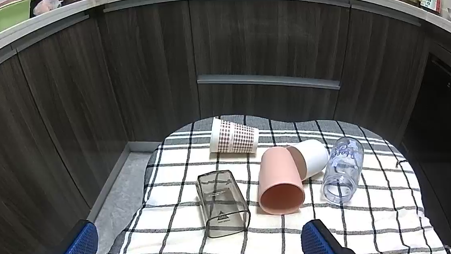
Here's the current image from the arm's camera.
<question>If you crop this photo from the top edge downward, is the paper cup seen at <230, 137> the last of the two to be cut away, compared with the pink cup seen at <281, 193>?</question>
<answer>no</answer>
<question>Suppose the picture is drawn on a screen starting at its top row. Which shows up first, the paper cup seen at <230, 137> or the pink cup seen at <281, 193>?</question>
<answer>the paper cup</answer>
